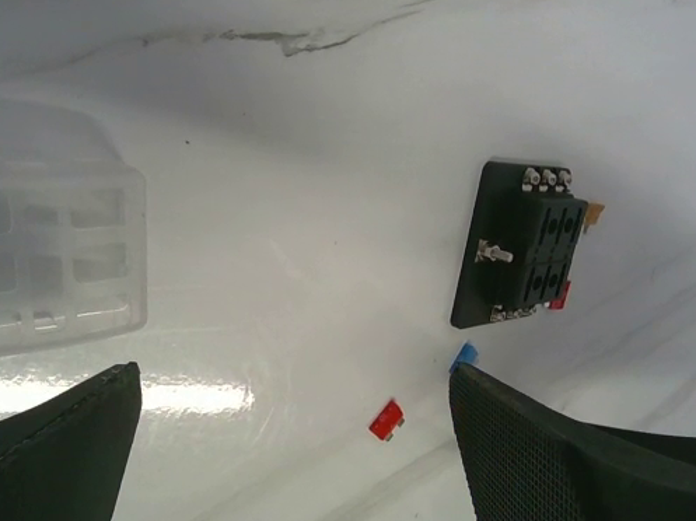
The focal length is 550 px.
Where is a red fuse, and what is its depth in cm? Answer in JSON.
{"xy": [388, 419], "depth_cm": 28.0}
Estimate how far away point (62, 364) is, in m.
0.178
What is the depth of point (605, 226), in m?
0.347
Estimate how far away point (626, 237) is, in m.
0.368
